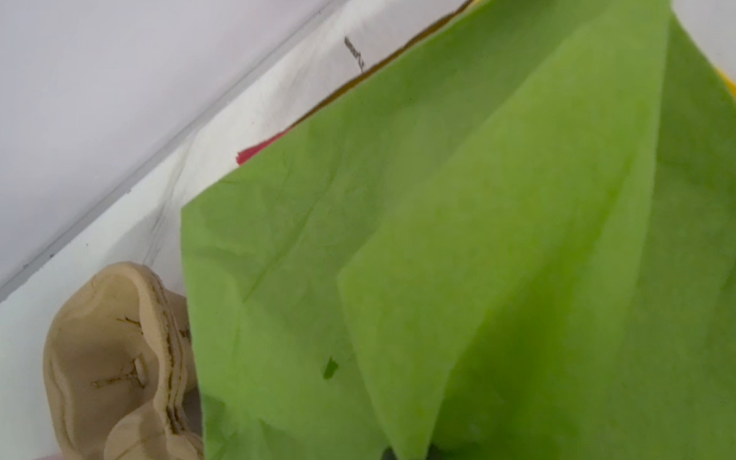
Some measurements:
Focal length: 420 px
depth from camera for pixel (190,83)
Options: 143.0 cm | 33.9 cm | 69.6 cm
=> 33.9 cm
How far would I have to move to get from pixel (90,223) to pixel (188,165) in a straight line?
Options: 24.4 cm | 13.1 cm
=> 13.1 cm
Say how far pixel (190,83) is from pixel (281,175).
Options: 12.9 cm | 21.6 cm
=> 21.6 cm
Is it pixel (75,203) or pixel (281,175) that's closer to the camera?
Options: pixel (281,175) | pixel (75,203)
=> pixel (281,175)
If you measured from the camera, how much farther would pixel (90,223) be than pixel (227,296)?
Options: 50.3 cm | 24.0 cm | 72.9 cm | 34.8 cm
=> 24.0 cm
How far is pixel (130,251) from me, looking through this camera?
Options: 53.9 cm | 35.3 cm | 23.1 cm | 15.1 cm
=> 35.3 cm
